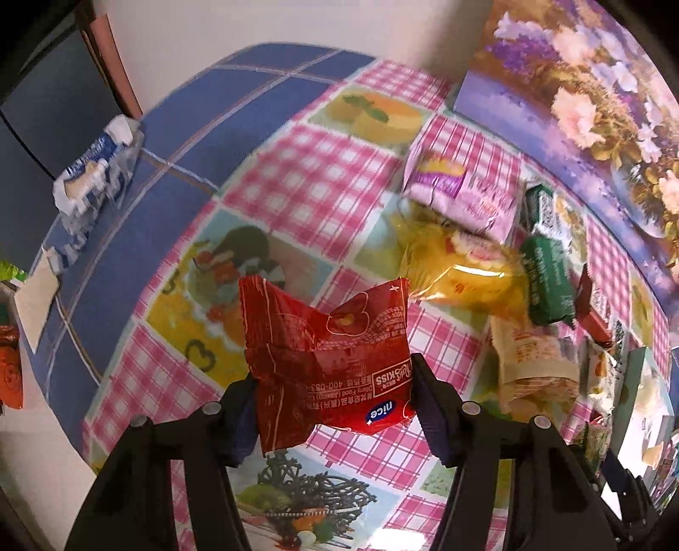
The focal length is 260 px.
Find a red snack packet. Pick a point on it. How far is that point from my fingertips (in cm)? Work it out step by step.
Where the fingertips would meet: at (337, 359), depth ≈ 13.1 cm
Red snack packet: at (340, 370), depth ≈ 8.9 cm
Forward = object depth − fingertip depth = 8.9 − 13.1 = -4.2 cm
Right of the fingertips ≈ 0.1 cm
Down from the fingertips ≈ -0.7 cm
Straight-line distance = √(forward² + right² + down²) = √((-4.2)² + 0.1² + (-0.7)²) = 4.3 cm
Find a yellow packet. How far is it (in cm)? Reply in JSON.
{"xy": [453, 266], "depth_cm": 14.4}
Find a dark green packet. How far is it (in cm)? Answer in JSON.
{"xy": [552, 303], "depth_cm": 16.0}
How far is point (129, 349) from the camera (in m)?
0.166
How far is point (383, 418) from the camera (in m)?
0.091
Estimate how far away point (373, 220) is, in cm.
20.5
